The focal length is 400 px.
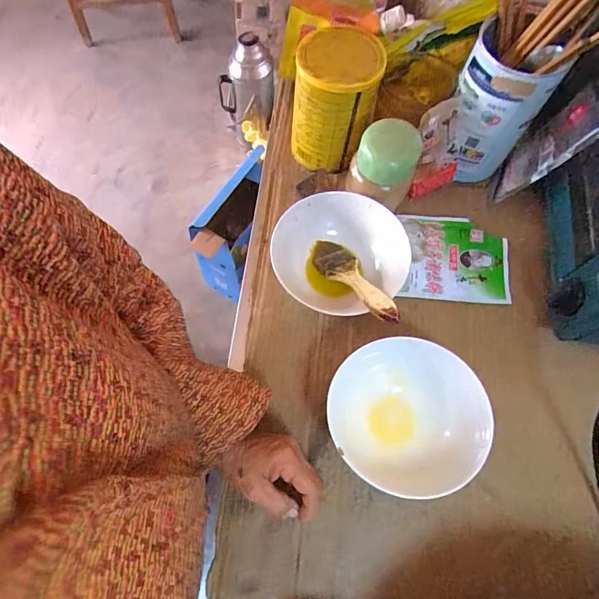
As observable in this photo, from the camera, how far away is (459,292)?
0.52 meters

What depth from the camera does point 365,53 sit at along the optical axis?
1.622 ft

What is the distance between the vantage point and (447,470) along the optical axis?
1.267ft

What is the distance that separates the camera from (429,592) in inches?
15.08

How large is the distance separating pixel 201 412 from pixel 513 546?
34.7 centimetres

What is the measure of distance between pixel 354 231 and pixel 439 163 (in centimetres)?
14.3

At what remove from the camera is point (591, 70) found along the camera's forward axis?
50.1 cm

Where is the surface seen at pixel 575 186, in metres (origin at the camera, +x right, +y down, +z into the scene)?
(0.305, -0.122, 0.498)

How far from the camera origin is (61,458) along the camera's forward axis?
0.15m

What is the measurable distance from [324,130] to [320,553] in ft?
1.58

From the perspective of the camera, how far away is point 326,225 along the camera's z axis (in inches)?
19.73

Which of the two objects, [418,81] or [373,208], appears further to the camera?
[418,81]

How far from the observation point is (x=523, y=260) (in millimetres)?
528

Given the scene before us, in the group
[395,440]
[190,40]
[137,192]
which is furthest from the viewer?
[190,40]

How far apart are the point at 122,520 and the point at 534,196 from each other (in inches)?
21.89

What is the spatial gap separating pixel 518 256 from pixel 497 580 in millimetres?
366

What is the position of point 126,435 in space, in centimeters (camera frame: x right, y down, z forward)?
(-9.1, 7.2, 19.8)

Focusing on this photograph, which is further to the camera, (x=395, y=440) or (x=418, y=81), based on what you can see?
(x=418, y=81)

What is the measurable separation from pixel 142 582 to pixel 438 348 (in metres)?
0.33

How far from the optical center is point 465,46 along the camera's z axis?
54.5cm

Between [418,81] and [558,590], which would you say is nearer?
[558,590]

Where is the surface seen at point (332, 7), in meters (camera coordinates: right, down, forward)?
(0.034, -0.338, 0.517)

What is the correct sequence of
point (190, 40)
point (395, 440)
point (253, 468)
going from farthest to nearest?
point (190, 40) → point (395, 440) → point (253, 468)
